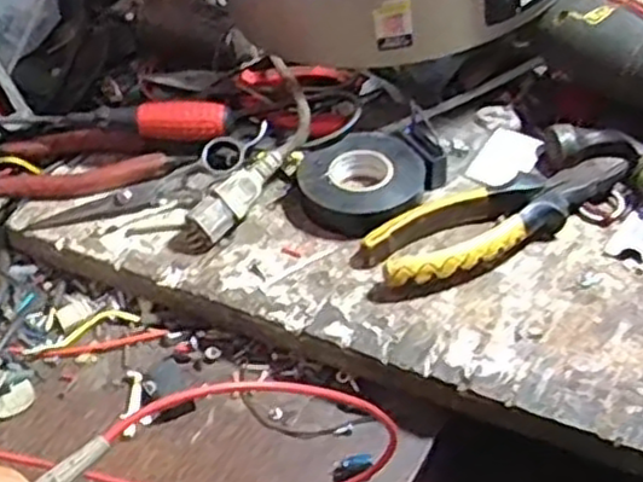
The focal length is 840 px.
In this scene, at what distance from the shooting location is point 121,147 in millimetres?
546

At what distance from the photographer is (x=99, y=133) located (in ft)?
1.767

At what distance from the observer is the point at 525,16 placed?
507 mm

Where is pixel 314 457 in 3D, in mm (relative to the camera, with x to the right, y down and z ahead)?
(-3, 109, 418)

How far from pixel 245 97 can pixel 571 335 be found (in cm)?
25.5

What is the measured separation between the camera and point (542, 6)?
0.514 metres

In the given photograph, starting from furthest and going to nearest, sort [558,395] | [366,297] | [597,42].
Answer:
[597,42], [366,297], [558,395]

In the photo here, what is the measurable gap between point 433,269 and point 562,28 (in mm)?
178

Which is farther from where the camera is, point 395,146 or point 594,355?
point 395,146

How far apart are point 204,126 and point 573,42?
0.224 m

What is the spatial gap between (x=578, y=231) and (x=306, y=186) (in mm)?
156

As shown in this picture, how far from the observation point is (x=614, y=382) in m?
0.413

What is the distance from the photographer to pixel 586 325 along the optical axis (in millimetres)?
438

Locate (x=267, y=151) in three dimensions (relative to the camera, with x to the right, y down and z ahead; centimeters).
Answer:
(-3.4, -5.4, 52.4)

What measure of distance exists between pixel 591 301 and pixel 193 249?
219mm

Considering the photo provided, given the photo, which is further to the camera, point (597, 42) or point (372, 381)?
point (597, 42)

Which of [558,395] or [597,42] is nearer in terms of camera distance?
[558,395]

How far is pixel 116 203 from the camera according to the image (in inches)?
19.93

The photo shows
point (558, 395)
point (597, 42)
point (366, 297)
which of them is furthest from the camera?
point (597, 42)

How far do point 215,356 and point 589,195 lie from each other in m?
0.230

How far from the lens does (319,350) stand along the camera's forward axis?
44.5 centimetres

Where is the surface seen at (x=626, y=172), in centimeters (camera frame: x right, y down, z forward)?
(17.4, -3.8, 50.3)

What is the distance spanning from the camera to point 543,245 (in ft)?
1.580
